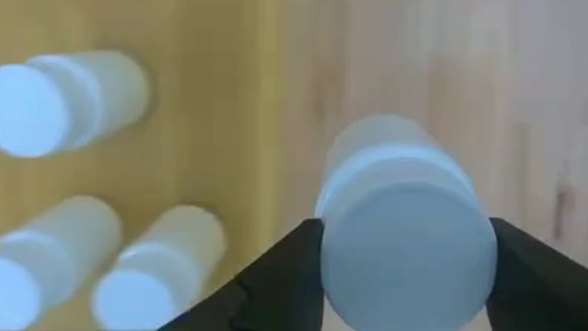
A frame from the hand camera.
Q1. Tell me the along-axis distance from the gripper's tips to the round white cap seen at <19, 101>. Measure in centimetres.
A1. 7.6

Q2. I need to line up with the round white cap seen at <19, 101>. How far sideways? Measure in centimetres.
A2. left by 13.6

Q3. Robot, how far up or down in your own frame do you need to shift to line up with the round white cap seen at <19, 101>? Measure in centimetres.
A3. up by 1.3

